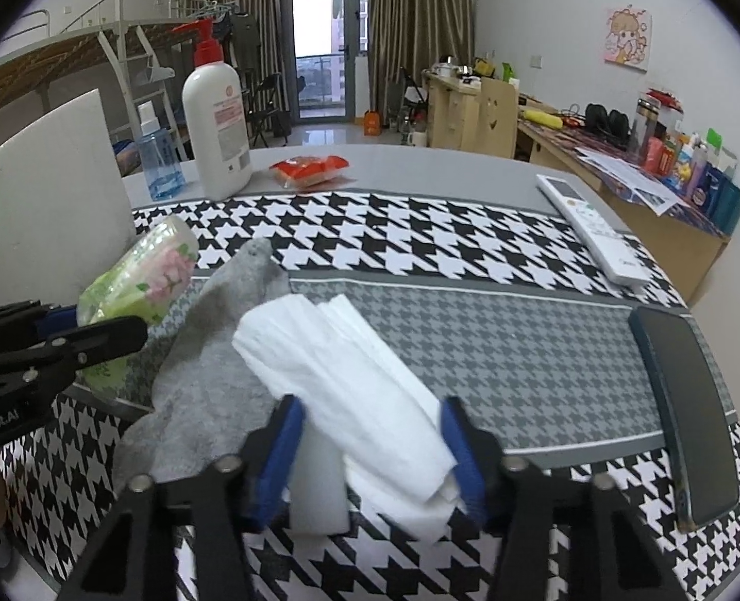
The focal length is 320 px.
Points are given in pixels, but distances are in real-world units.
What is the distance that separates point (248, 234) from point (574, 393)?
0.255 m

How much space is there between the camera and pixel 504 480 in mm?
67

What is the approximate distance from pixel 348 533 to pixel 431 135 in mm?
2688

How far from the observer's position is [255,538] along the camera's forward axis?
92mm

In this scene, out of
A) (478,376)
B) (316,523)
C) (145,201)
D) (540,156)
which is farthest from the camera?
(540,156)

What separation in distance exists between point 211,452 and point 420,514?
0.090m

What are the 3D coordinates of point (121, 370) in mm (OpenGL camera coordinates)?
(-126, -33, -121)

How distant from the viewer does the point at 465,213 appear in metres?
0.265

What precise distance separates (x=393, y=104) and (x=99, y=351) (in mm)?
3471

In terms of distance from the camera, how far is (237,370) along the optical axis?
13.9 centimetres

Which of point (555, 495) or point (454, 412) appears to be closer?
point (555, 495)

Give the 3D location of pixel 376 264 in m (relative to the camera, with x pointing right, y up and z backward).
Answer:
(0.005, 0.024, -0.211)

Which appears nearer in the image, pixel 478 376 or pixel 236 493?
pixel 236 493

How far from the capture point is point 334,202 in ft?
0.904

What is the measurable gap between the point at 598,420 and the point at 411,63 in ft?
12.230

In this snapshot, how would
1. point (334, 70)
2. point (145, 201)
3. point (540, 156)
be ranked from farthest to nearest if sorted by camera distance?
1. point (334, 70)
2. point (540, 156)
3. point (145, 201)

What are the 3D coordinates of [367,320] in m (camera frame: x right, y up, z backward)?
(-0.001, -0.011, -0.175)

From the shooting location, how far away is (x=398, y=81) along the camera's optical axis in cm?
279.5

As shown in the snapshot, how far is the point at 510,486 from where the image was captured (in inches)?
2.55

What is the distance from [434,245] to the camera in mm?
228

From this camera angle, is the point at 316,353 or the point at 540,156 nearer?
the point at 316,353

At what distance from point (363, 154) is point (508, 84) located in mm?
681

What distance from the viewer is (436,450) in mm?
94
